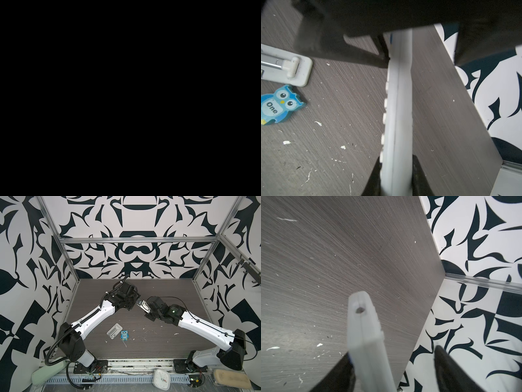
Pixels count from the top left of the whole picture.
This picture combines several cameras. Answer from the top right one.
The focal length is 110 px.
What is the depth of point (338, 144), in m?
0.26
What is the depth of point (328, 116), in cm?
25.8
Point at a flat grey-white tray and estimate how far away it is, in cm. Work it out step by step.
Location: (303, 68)
Edge pixels: (273, 81), (281, 49)
Size in the image = √((281 - 273)² + (81 - 49)²) = 33 px
Real size ≈ 6.7 cm
Distance = focal length · real size / size in the image = 110 · 6.7 / 33 = 22.3 cm
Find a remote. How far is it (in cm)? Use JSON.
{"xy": [398, 108], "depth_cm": 7.2}
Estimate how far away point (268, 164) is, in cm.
20.4
